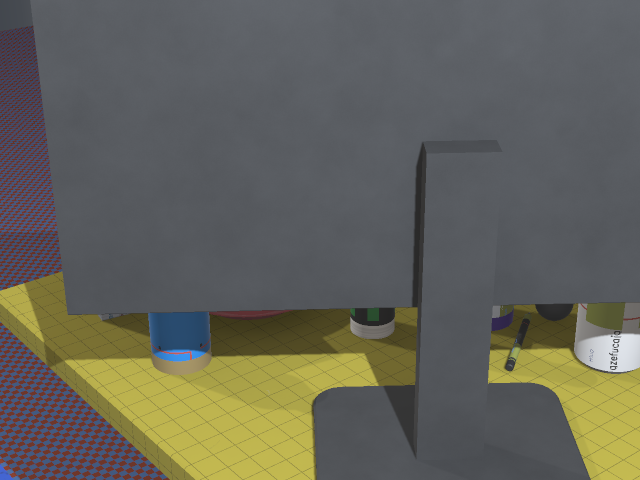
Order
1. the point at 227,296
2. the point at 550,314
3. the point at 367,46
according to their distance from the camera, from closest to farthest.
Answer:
1. the point at 367,46
2. the point at 227,296
3. the point at 550,314

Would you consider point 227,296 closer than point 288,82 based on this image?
No

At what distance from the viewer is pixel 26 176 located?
387.6cm

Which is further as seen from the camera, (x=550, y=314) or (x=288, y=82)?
(x=550, y=314)

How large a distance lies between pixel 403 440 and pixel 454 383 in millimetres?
87

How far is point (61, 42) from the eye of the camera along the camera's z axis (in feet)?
2.653

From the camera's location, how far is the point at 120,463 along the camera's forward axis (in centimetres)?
242.0

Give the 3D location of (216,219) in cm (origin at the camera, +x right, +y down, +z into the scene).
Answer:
(-7.9, -1.6, 87.1)

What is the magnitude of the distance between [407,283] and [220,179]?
0.556ft

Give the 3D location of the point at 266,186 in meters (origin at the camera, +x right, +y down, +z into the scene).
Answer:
(-0.040, -0.040, 0.861)

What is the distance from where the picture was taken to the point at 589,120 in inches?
33.29

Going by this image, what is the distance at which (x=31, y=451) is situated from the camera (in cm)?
246.1

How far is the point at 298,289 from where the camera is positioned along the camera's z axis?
35.40 inches

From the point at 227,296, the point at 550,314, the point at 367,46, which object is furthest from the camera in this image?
the point at 550,314

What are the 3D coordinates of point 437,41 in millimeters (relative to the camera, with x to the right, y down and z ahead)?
(84, -142, 816)

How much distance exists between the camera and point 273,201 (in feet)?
2.841

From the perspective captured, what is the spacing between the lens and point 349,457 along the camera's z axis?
94.5 cm

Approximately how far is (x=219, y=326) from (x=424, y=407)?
1.021 ft

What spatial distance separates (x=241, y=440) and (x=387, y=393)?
0.141m

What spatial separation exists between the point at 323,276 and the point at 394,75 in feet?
0.559

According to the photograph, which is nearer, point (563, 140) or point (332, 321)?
point (563, 140)

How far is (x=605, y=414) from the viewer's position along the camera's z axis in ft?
3.332

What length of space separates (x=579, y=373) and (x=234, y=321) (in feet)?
1.142
